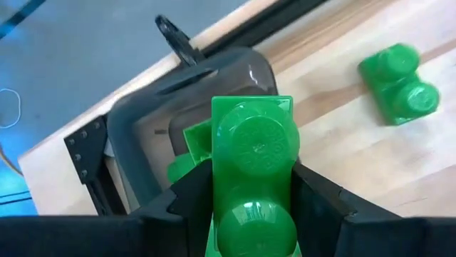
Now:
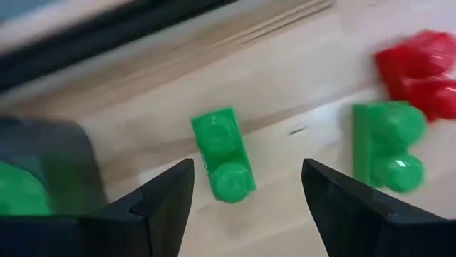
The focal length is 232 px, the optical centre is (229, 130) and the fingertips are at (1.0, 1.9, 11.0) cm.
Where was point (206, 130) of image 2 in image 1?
[392, 54]
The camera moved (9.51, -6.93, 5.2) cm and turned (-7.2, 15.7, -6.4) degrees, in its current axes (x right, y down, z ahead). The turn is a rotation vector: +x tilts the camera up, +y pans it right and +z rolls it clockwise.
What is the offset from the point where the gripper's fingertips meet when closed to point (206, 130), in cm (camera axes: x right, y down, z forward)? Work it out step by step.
In image 1: (392, 54)
Lens distortion: small
Without the rotation = (392, 54) rotated by (7.2, -15.7, 6.4) degrees = (323, 47)
Disparity in x = 323 - 206 = 117 px
Pixels from centre = 323 - 229 = 94 px
Depth = (focal length × move right - pixels from centre × move ahead) / disparity = (232 × 9.51 - 94 × 5.2) / 117 = (2206.32 - 488.8) / 117 = 1717.52 / 117 = 14.7 cm
Right of the camera = (x - centre x) × depth / focal length = (206 - 229) × 14.7 / 232 = -1.5 cm
Down from the camera = (y - centre y) × depth / focal length = (130 - 130) × 14.7 / 232 = 0.0 cm
From the fingertips = (right, down, depth) - fingertips = (-1.5, 0.0, 14.7) - (1.0, 1.9, 11.0) = (-2.5, -1.9, 3.7) cm
Between the fingers? no
